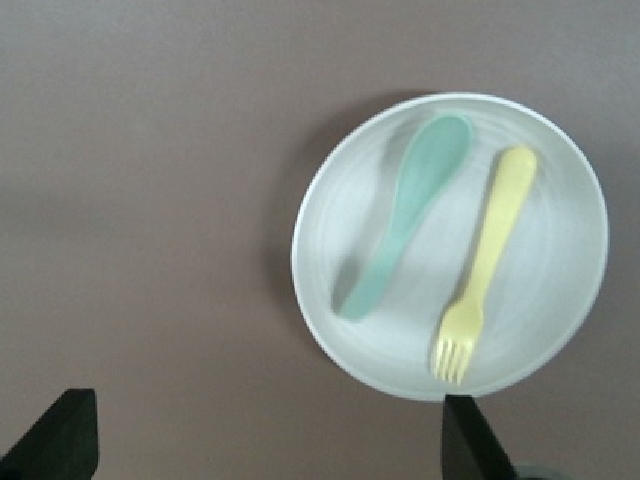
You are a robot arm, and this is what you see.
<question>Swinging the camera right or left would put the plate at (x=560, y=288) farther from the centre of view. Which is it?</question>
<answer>left</answer>
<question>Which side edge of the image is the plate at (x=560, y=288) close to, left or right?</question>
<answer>right</answer>
